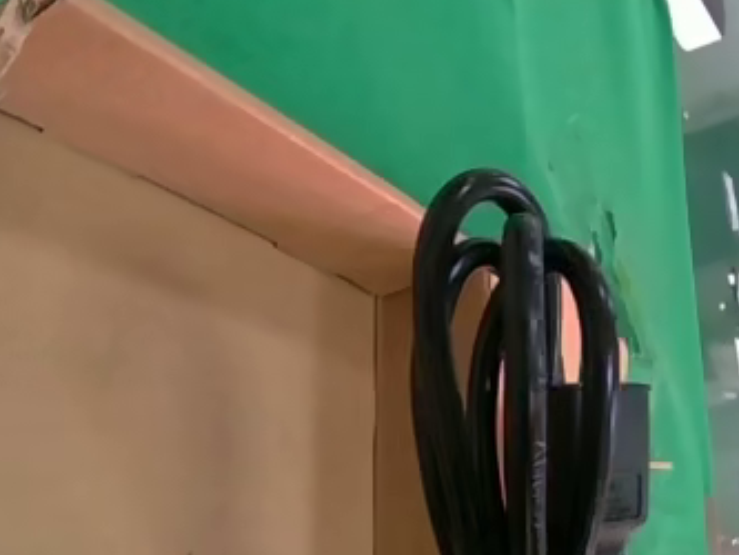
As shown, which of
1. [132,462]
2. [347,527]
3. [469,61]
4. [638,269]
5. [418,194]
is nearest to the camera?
[132,462]

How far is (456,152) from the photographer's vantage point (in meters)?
0.42

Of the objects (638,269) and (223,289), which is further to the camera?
(638,269)

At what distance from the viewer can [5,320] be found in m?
0.23

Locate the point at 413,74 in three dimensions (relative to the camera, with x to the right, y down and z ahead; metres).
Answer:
(0.021, -0.092, 0.409)

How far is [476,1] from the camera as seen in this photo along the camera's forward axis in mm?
475

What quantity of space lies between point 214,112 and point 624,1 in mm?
539

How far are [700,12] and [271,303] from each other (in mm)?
2828

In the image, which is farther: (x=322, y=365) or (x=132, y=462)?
(x=322, y=365)

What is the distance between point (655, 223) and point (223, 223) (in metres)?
0.43

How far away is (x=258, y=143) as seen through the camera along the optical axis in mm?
254

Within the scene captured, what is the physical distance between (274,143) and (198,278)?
0.05m

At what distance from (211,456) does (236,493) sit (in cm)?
1.4

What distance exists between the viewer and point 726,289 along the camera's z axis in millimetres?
3242

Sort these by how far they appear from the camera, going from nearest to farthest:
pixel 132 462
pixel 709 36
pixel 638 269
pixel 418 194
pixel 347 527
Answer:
1. pixel 132 462
2. pixel 347 527
3. pixel 418 194
4. pixel 638 269
5. pixel 709 36

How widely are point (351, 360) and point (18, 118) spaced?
5.37 inches

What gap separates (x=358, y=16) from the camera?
38.4cm

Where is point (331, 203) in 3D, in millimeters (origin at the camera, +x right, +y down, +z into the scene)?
(-11, -23, 283)

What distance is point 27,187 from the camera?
0.24 metres

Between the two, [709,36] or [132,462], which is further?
[709,36]

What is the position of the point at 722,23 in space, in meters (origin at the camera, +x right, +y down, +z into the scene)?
(1.186, -0.861, 2.877)

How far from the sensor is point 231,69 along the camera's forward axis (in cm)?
31.6

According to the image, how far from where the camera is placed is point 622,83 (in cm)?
64.2
